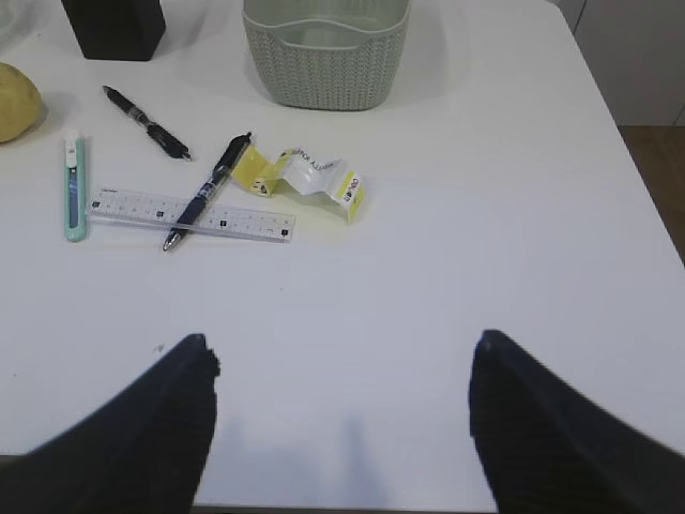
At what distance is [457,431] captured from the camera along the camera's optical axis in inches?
13.07

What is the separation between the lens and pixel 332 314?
1.256 ft

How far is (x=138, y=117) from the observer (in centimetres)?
50.5

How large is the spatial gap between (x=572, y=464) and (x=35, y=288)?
41.5 centimetres

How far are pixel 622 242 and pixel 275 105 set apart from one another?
1.120 ft

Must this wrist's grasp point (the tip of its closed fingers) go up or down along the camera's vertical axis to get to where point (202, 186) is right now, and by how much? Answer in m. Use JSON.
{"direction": "up", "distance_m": 0.068}

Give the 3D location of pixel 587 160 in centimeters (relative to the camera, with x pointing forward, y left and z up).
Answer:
(48.6, -22.3, 7.1)

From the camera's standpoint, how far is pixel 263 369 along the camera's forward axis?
35.6 centimetres

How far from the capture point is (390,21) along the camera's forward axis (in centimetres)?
60.9

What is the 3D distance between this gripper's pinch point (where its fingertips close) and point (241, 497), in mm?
232

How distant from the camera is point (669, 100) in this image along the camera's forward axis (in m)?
1.53

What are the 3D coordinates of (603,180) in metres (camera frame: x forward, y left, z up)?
(0.470, -0.230, 0.051)

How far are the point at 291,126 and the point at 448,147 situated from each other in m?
0.15

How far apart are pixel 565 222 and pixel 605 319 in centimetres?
9.2

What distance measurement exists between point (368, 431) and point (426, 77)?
1.253 feet

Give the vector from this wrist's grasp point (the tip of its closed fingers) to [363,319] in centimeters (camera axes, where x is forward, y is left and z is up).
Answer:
(25.9, -1.5, -3.4)

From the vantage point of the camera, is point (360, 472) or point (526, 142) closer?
point (360, 472)

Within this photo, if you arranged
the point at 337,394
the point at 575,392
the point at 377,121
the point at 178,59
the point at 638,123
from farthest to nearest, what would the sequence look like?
the point at 638,123 > the point at 178,59 > the point at 377,121 > the point at 337,394 > the point at 575,392

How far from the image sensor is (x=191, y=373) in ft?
0.33

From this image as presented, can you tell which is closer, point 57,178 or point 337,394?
point 337,394

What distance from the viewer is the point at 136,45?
566 mm

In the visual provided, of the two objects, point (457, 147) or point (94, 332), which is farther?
point (457, 147)

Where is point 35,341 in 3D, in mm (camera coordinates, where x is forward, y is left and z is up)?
(368, 214, -72)

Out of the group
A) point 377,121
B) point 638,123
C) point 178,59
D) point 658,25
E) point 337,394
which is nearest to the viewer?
point 337,394

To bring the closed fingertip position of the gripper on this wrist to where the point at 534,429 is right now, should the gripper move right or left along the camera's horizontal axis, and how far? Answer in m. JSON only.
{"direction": "right", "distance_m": 0.032}

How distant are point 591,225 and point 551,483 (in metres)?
0.40

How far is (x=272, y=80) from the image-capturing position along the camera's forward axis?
50.5 cm
